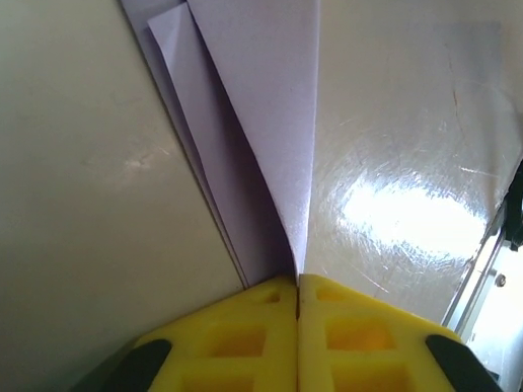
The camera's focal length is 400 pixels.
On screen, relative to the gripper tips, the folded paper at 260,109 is higher.
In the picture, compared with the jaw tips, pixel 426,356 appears lower.
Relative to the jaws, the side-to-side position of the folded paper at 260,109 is 0.8 centimeters to the left.
